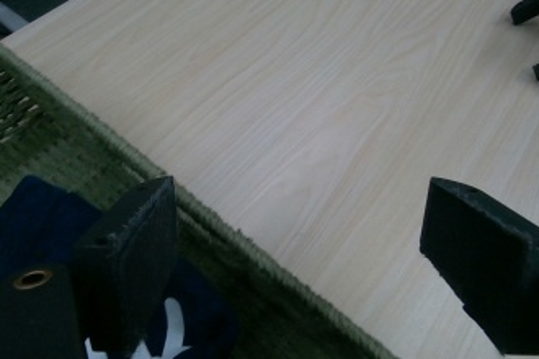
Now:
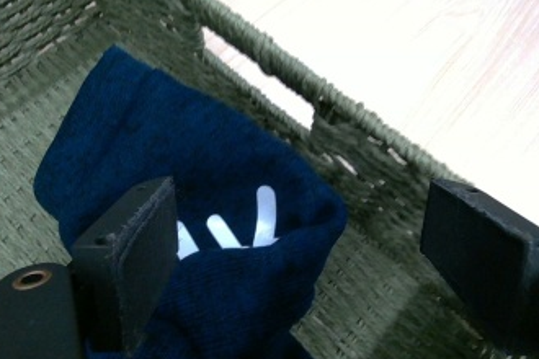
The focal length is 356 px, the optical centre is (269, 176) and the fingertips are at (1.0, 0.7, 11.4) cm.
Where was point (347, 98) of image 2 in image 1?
[225, 226]
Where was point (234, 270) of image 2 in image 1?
out of view
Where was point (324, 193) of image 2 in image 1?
[215, 309]
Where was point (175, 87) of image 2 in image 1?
[83, 213]
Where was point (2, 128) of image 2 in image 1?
out of view
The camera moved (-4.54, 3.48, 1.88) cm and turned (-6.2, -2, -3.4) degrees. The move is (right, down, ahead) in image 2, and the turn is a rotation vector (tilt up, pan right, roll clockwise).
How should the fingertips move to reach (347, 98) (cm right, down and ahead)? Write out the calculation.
Same point in image 1: (225, 226)
Lens distortion: small
Corrected for the turn = (225, 226) rotated by (6.2, 2, 3.4) degrees = (236, 185)
Parallax in x = 236 - 347 = -111 px
Pixels from centre = 236 - 269 = -33 px
Depth = (focal length · move right - pixels from centre · move ahead) / parallax = (356 · (-4.54) - (-33) · 1.88) / (-111) = (-1616.24 - (-62.04)) / (-111) = -1554.2 / (-111) = 14.0 cm
Right of the camera = (x - centre x) · depth / focal length = (347 - 269) · 14.0 / 356 = 3.1 cm
Down from the camera = (y - centre y) · depth / focal length = (98 - 176) · 14.0 / 356 = -3.1 cm
From the fingertips = (right, down, depth) - fingertips = (3.1, -3.1, 14.0) - (1.0, 0.7, 11.4) = (2.1, -3.8, 2.6) cm
Between the fingers? no
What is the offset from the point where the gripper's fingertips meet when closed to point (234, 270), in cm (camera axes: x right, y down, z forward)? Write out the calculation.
Same point in image 1: out of view, so can't triangulate
Depth ≈ 13.4 cm
Right of the camera = (x - centre x) · depth / focal length = (234 - 269) · 13.4 / 356 = -1.3 cm
Down from the camera = (y - centre y) · depth / focal length = (270 - 176) · 13.4 / 356 = 3.5 cm
From the fingertips = (right, down, depth) - fingertips = (-1.3, 3.5, 13.4) - (1.0, 0.7, 11.4) = (-2.3, 2.8, 2.0) cm
Between the fingers? no
